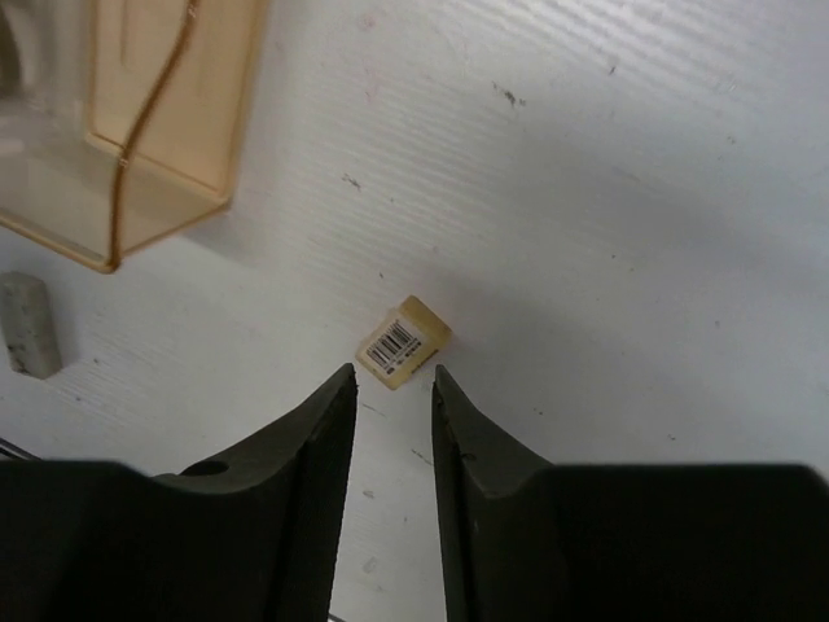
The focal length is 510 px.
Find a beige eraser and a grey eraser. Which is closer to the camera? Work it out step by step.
Beige eraser: pixel (412, 333), depth ≈ 19.0 cm
Grey eraser: pixel (27, 324), depth ≈ 24.8 cm
Comparison: 19.0 < 24.8
Closer to the camera: beige eraser
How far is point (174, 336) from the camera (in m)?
0.240
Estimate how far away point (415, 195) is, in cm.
18.2
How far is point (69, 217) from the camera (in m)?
0.166
